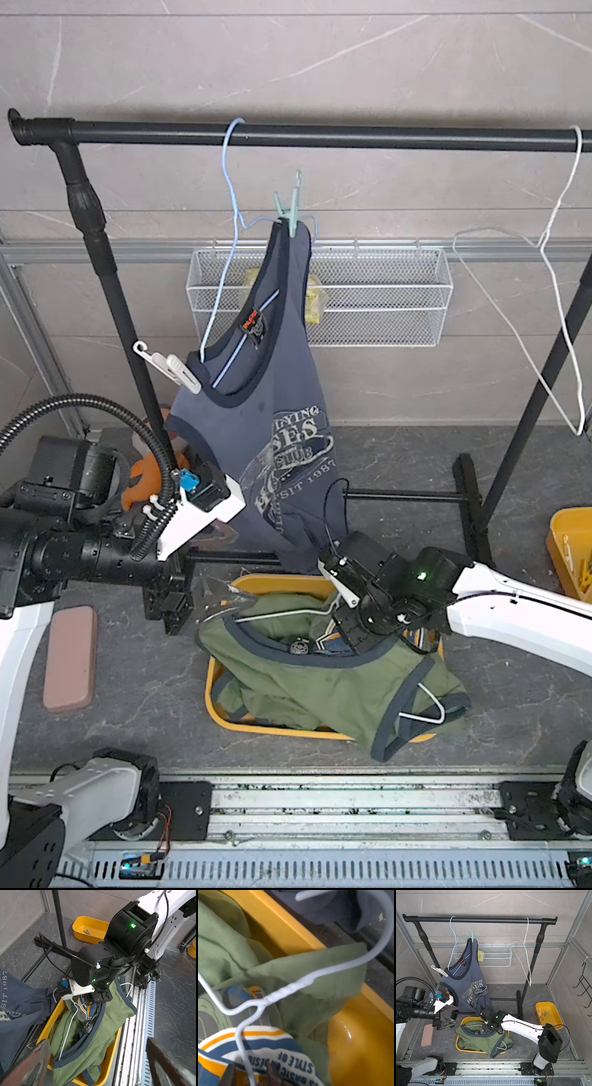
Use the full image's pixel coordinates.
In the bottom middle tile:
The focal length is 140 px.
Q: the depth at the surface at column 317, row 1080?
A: 8.6 cm
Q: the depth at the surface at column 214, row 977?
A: 11.5 cm
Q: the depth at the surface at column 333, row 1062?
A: 21.4 cm
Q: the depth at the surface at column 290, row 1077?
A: 8.5 cm
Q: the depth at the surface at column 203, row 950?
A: 11.1 cm
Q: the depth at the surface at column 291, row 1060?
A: 8.8 cm
